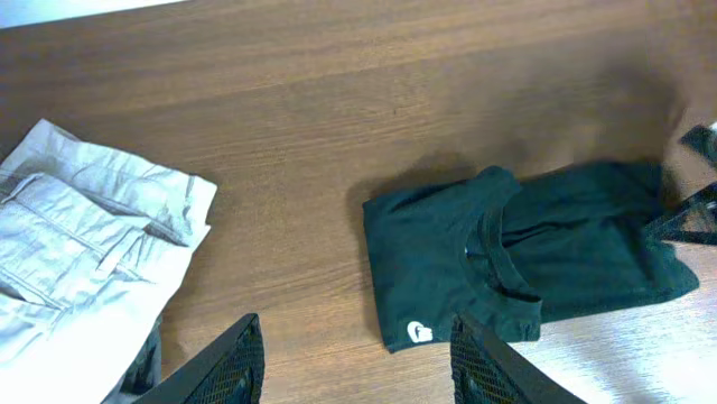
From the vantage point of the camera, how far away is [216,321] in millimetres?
414

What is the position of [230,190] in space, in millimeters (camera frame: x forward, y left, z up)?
(444, 158, 15)

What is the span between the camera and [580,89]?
0.480m

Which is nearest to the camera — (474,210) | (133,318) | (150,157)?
(133,318)

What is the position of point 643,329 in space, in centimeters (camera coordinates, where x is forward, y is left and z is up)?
(42.2, -33.3, -14.9)

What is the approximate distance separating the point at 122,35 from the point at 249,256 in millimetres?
346

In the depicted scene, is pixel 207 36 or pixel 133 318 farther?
pixel 207 36

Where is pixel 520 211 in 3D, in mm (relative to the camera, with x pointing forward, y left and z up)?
(428, -190, -10)

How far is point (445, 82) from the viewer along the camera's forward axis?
1.566ft

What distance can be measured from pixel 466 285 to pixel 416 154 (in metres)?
0.169

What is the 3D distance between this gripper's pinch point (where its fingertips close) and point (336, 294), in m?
0.337

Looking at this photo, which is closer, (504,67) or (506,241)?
(506,241)

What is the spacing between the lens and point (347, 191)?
0.447 m

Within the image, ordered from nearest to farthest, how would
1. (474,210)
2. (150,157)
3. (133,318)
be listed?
(133,318), (474,210), (150,157)

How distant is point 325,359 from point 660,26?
24.72 inches

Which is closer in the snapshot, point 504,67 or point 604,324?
point 604,324

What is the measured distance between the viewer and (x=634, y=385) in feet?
1.345

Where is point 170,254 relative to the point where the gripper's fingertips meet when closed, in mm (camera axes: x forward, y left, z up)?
(265, 187, -18)

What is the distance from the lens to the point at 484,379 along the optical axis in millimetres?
72

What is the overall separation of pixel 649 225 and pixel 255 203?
455 millimetres

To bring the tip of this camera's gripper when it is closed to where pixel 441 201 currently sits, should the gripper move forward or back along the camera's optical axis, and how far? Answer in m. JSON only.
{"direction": "forward", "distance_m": 0.303}

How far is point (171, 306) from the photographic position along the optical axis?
416 millimetres

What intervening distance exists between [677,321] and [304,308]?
1.440 feet

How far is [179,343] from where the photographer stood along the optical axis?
0.409m

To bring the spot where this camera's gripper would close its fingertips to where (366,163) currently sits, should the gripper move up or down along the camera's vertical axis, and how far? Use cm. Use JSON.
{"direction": "up", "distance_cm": 8.3}

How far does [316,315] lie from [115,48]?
17.15 inches

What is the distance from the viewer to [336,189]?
0.447m
